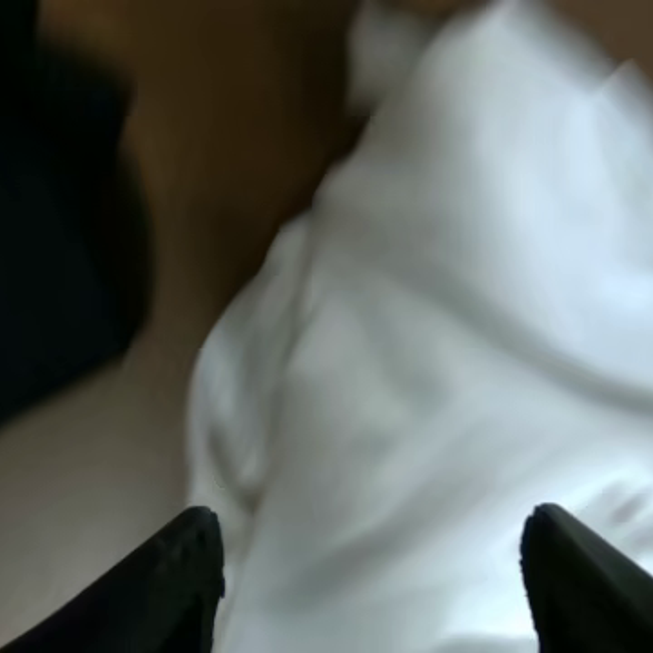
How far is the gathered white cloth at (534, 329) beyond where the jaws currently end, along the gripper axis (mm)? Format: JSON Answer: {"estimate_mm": 177}
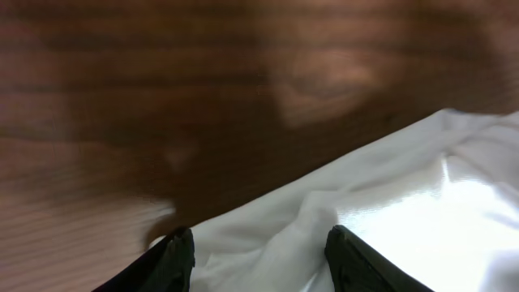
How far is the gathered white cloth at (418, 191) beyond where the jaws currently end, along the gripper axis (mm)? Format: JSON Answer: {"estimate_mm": 41}
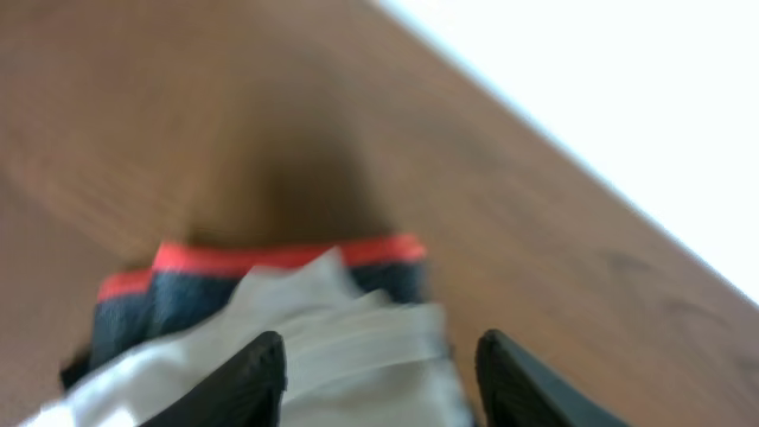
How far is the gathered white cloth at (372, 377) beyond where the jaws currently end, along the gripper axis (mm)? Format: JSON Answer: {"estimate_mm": 80}
